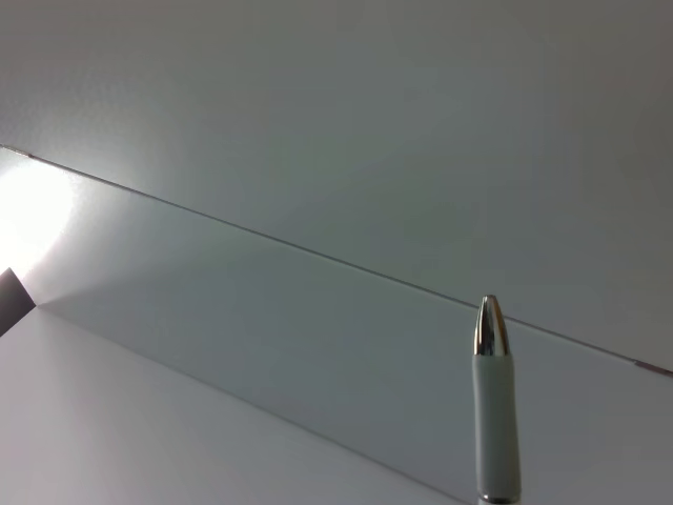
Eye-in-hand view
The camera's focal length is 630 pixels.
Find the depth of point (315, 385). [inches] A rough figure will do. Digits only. 31
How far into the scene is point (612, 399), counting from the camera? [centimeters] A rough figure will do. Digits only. 54
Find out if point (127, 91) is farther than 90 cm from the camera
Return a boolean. false
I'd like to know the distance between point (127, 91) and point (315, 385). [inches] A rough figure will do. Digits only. 16
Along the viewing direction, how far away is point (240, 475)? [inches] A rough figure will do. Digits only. 34
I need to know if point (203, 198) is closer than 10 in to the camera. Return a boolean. false
